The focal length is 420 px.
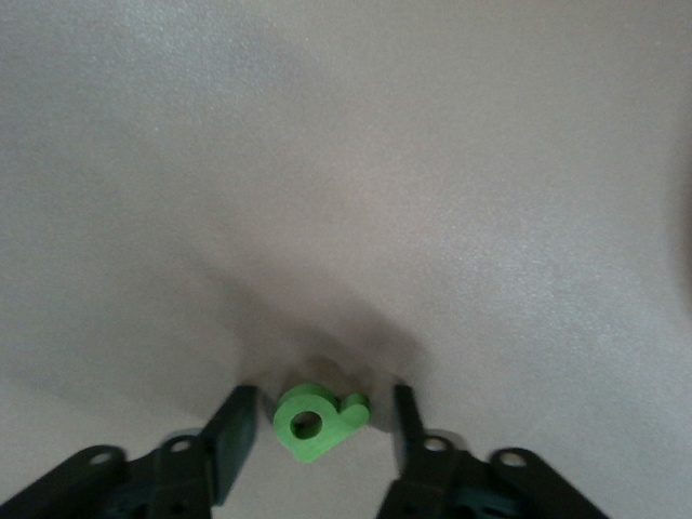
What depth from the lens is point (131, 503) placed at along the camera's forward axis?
0.103 m

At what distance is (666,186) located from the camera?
0.141 m

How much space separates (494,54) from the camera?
131mm

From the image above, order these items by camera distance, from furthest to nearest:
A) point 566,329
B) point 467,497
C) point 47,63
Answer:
point 566,329 > point 47,63 > point 467,497

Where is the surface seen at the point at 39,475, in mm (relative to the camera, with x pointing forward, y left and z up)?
(156, 116, -79)

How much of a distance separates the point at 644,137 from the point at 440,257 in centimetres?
7.8

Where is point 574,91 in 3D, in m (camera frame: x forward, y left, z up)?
(0.134, -0.073, 0.056)

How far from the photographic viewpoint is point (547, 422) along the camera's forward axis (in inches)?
6.18

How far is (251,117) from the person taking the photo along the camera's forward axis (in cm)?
13.3

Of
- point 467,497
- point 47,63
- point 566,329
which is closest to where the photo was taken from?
point 467,497

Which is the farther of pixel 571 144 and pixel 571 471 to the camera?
pixel 571 471

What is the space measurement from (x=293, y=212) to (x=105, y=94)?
69 millimetres

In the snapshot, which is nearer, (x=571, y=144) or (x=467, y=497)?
(x=467, y=497)

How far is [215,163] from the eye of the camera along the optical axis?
135 millimetres

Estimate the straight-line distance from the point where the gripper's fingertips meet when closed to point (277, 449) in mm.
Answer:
20

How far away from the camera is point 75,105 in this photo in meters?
0.130

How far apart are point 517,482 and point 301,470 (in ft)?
0.288

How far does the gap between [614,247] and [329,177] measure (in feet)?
0.333

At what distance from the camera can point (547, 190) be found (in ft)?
0.459

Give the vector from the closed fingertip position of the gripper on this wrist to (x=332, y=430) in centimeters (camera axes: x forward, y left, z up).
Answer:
(-1.7, -0.4, 0.4)

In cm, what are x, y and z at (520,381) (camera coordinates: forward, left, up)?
(15.3, -6.3, -4.3)

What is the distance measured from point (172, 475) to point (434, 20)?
14.6 centimetres

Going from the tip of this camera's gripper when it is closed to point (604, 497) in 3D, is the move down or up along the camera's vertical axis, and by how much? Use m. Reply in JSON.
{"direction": "down", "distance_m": 0.030}

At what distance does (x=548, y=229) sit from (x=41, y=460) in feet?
0.659

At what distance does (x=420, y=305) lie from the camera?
0.481 feet

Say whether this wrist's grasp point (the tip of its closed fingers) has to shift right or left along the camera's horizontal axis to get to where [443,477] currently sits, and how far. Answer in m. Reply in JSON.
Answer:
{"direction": "right", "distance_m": 0.033}

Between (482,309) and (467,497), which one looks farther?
(482,309)
